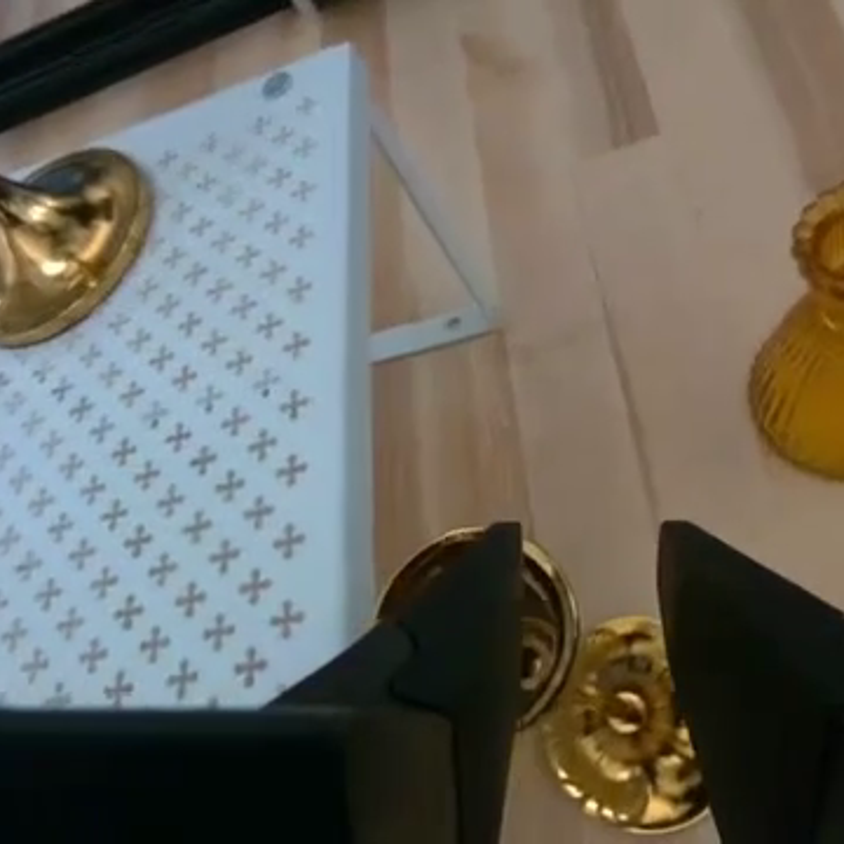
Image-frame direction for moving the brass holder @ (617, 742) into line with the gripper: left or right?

left

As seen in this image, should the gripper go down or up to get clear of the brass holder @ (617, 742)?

up

